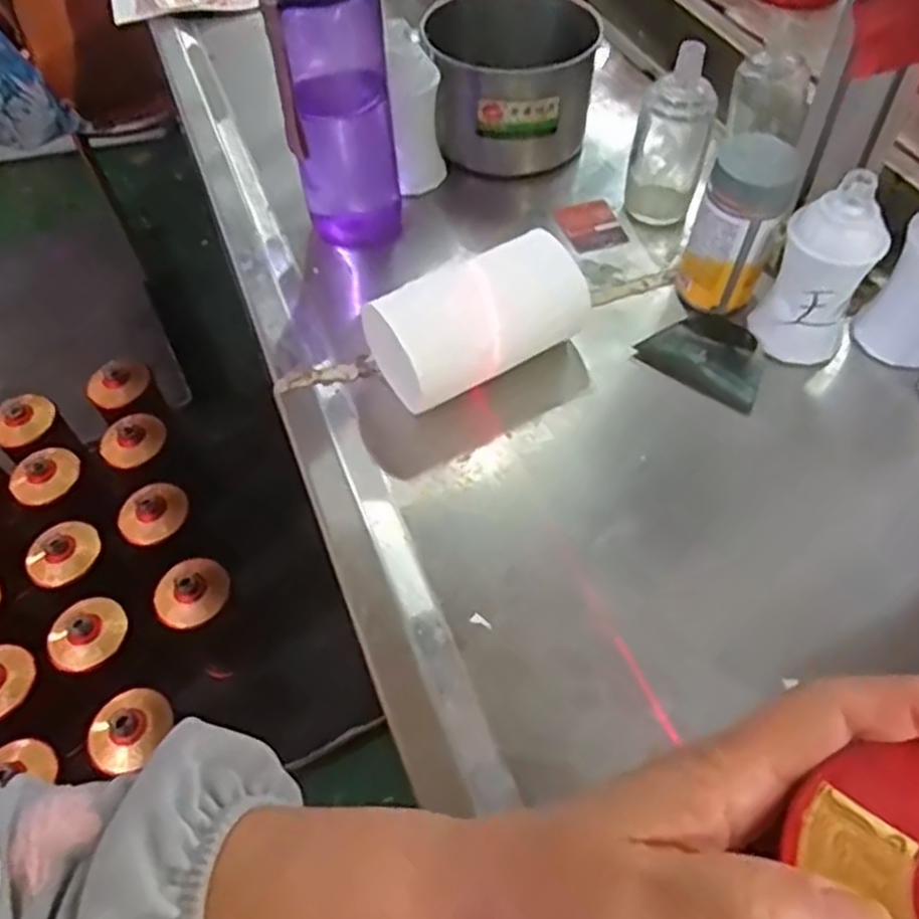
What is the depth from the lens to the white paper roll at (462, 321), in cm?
48.4
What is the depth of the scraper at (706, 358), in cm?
51.2
